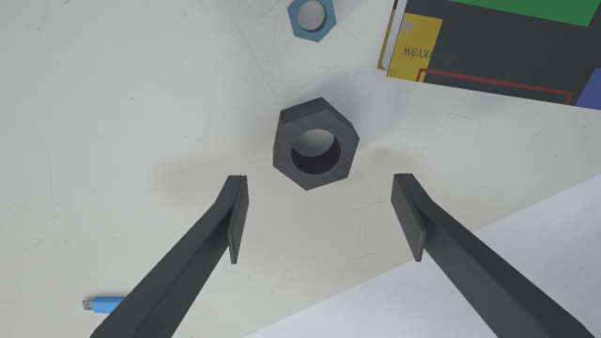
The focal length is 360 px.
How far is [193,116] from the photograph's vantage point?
0.184 metres

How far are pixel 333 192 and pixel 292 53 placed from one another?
82 millimetres

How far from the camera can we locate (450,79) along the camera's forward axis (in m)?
0.166

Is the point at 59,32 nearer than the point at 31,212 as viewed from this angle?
Yes

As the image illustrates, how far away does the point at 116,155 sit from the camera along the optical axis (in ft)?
0.627

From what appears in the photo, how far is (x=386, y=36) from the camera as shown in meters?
0.171

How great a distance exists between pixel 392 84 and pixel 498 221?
0.394 feet

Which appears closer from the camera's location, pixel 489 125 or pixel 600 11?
pixel 600 11

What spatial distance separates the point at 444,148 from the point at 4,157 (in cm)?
23.5

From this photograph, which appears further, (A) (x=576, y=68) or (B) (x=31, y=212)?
(B) (x=31, y=212)

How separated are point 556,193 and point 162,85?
23.7cm

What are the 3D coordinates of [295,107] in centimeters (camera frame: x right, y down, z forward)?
(-0.3, -3.1, 18.2)

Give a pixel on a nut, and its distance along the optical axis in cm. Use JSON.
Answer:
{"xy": [321, 163], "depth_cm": 19.0}

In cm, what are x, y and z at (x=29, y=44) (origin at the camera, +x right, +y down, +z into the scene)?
(-12.2, -5.6, 16.3)

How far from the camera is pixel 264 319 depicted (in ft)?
0.848

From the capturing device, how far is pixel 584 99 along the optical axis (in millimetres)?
176

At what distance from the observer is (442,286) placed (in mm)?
256

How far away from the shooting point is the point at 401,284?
0.252 m
